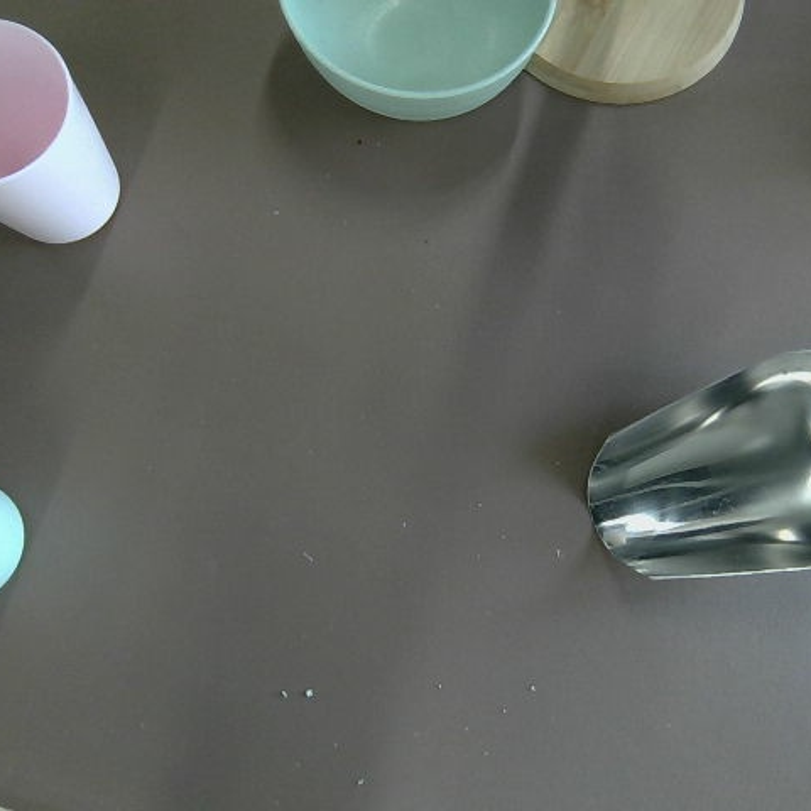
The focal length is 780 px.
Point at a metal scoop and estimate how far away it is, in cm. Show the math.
Pixel: (789, 465)
Edges: (790, 354), (808, 566)
Size in pixels = sqrt((808 - 790)**2 + (566 - 354)**2) = 213 px
Real size ~ 9.9 cm
Depth = focal length * real size / size in pixels = 780 * 9.9 / 213 = 36.3 cm
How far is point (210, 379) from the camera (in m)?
0.386
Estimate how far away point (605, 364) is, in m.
0.401
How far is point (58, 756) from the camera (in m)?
0.347
